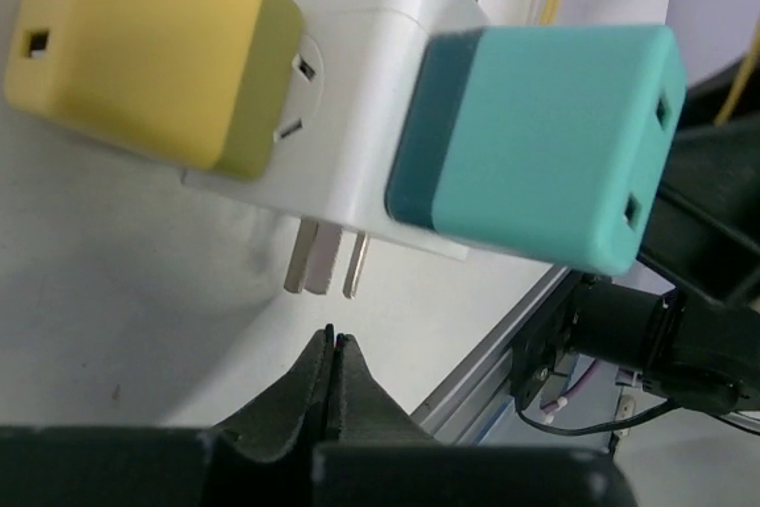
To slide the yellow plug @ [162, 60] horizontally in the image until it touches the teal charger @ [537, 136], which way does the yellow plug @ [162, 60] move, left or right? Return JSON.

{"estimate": "right"}

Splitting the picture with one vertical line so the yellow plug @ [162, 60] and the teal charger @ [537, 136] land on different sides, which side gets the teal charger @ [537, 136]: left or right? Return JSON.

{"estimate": "right"}

